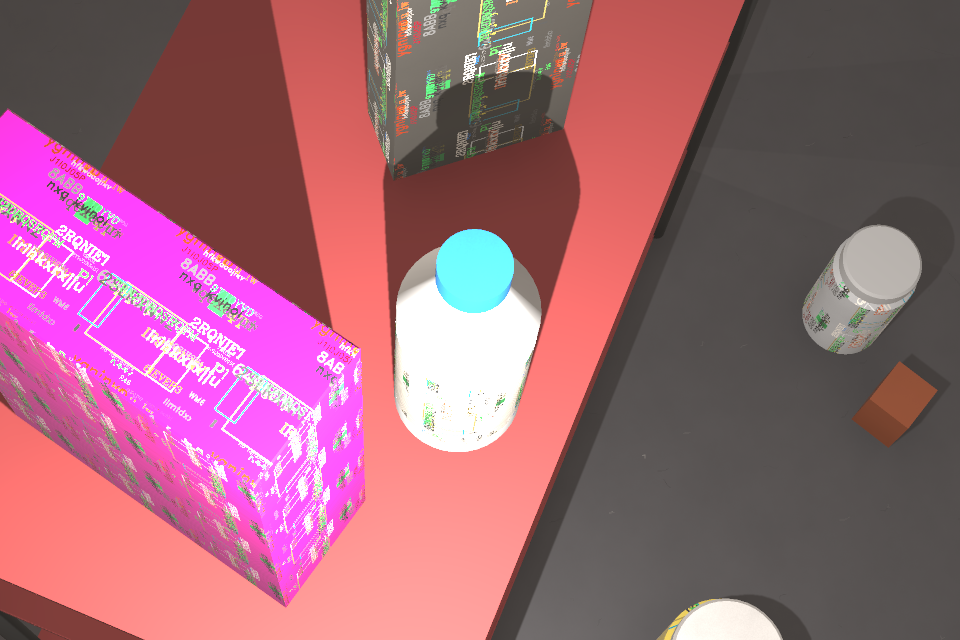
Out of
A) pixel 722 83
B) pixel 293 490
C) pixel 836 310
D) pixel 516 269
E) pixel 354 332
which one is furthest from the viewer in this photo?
pixel 836 310

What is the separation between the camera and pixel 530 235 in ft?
2.78

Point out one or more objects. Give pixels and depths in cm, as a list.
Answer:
- box (173, 368): 58.7 cm
- bottle (464, 341): 68.9 cm

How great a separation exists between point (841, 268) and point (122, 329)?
29.62 inches

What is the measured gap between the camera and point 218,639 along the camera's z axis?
77.4cm

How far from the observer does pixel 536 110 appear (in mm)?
835

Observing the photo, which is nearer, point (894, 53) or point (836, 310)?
point (836, 310)

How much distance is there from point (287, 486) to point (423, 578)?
0.593 feet

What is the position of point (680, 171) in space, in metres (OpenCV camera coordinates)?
(0.144, -0.106, 1.246)

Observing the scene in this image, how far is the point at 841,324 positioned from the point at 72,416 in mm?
730

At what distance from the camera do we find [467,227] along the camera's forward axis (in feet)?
2.78

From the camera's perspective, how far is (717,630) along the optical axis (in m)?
1.13

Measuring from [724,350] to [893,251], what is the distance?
16.2cm

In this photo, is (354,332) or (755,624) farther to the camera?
(755,624)

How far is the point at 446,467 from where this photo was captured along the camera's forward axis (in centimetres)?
80.6

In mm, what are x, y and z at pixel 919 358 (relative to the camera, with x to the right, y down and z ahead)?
(339, 30, 1343)

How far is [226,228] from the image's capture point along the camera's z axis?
2.756ft

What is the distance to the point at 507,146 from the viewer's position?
863mm
